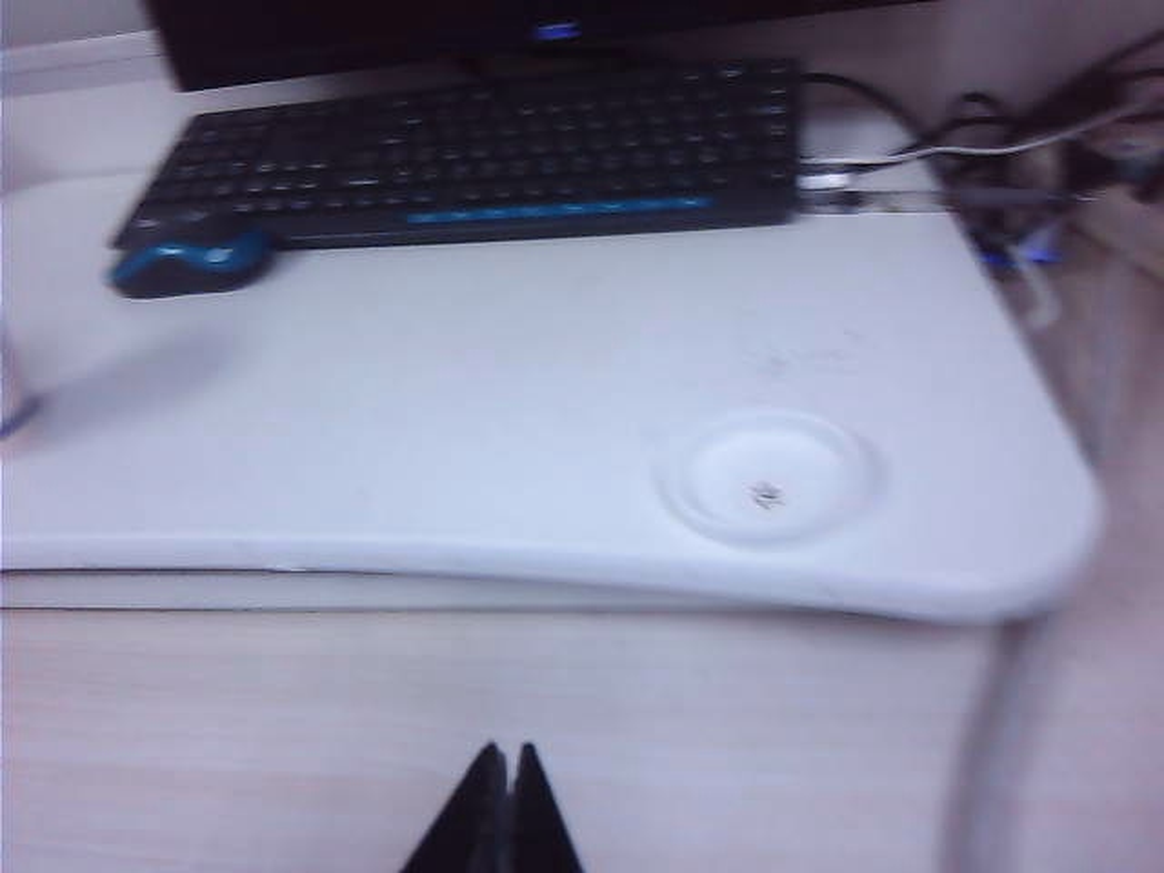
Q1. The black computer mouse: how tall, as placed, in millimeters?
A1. 32

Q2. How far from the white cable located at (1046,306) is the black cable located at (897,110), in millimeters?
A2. 194

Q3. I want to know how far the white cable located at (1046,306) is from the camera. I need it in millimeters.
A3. 448

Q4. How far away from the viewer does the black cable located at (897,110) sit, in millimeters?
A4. 564

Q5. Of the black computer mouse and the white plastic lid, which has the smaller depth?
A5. white plastic lid

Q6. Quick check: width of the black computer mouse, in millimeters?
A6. 41

